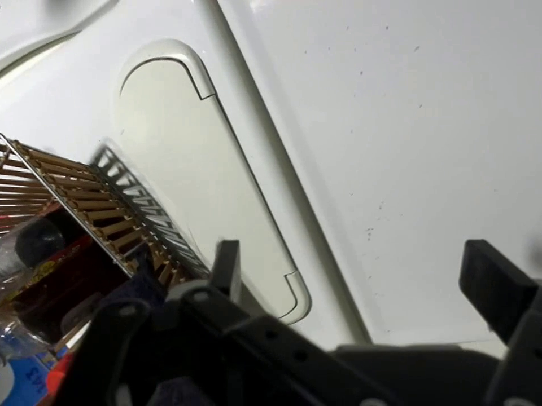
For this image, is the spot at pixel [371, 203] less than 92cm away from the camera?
yes
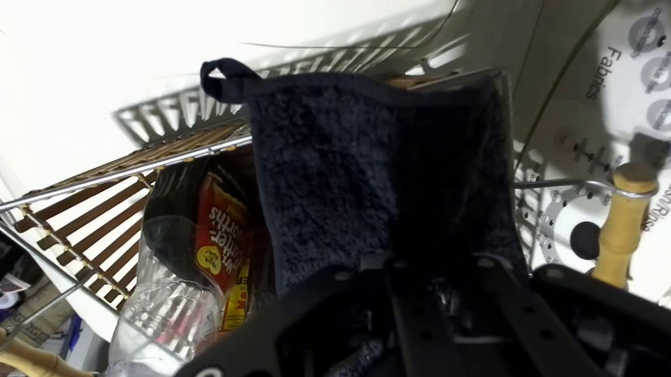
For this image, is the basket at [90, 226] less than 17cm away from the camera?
no
